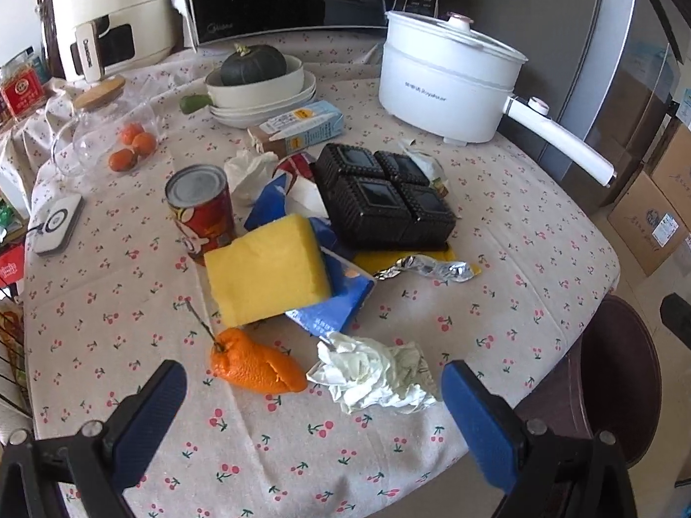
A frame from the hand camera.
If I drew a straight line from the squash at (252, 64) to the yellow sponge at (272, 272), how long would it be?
13.0 in
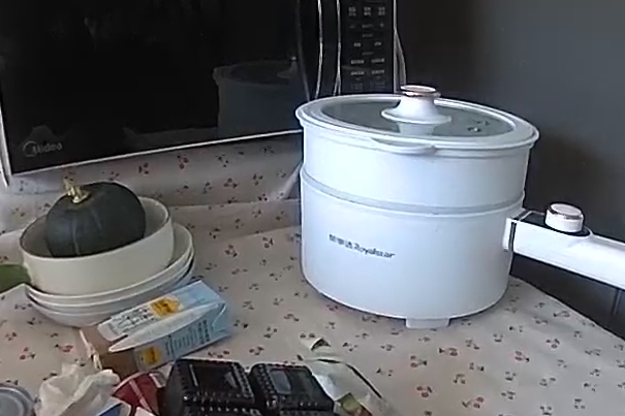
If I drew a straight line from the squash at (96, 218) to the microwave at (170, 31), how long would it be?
8.1 in
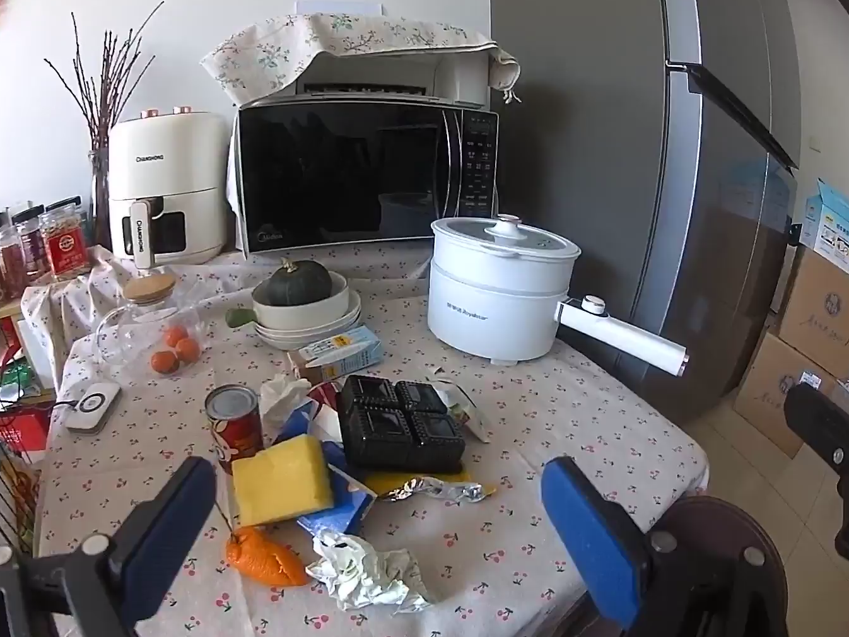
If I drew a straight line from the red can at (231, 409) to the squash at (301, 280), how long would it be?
10.7 in
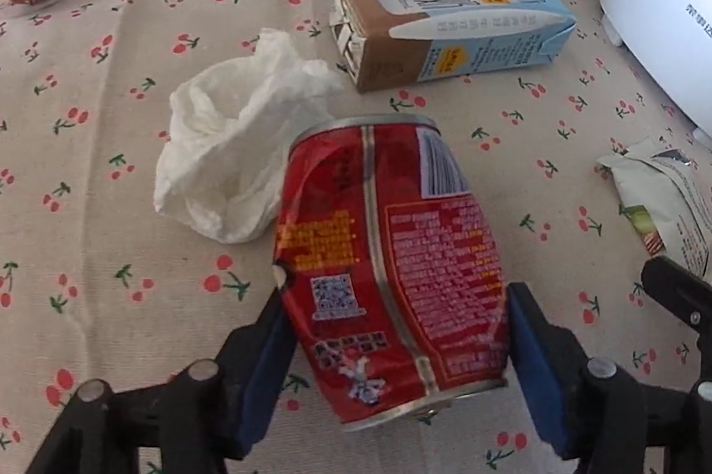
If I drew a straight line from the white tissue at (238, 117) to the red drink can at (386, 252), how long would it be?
2.5 in
